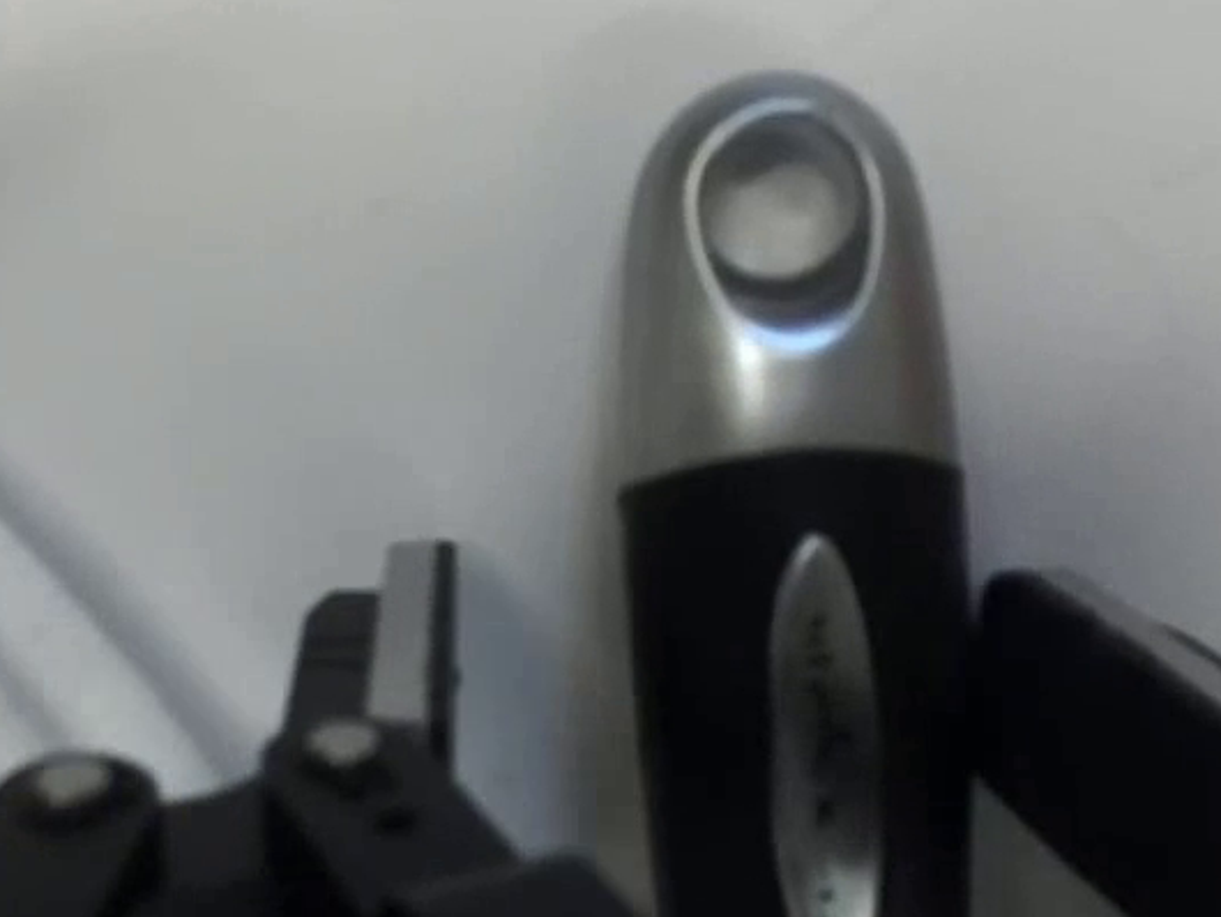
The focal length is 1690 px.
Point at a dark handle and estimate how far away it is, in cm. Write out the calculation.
Pixel: (745, 690)
Endpoints: (642, 754), (959, 732)
Size in pixels = √((959 - 642)² + (754 - 732)²) = 318 px
Actual size ≈ 2.8 cm
Distance = focal length · actual size / size in pixels = 1690 · 2.8 / 318 = 14.9 cm
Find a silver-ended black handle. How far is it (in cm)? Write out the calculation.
Pixel: (795, 487)
Endpoints: (626, 565), (962, 543)
Size in pixels = √((962 - 626)² + (565 - 543)²) = 337 px
Actual size ≈ 3.0 cm
Distance = focal length · actual size / size in pixels = 1690 · 3.0 / 337 = 15.0 cm
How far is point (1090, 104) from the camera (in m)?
0.163
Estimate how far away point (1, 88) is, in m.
0.172
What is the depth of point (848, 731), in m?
0.147
